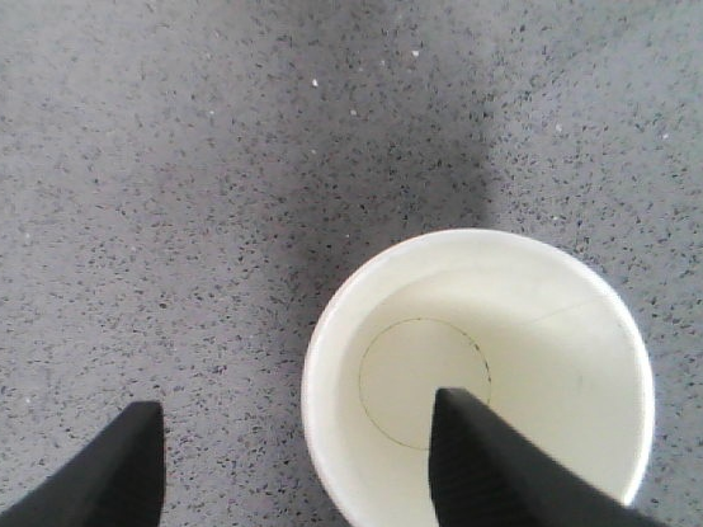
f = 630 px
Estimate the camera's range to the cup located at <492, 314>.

The depth is 23 centimeters.

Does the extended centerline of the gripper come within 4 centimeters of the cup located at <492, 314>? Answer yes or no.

no

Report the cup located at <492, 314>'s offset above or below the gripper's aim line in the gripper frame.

It's 2 centimeters down in the gripper's frame.

